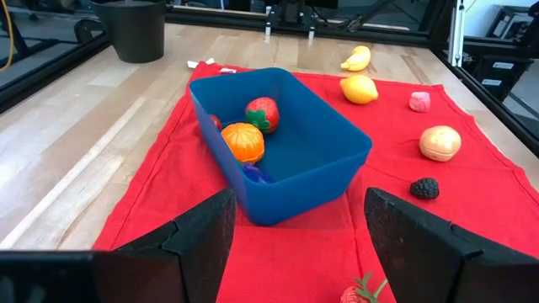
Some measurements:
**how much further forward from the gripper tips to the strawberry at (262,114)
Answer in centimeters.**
approx. 22.2 cm

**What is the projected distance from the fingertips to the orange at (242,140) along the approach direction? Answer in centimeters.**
approx. 17.1 cm

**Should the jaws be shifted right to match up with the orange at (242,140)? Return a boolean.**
false

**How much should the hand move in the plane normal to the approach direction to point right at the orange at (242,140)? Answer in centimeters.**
left: 4.0 cm, then down: 2.8 cm

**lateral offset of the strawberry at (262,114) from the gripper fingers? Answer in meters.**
left: 0.022 m

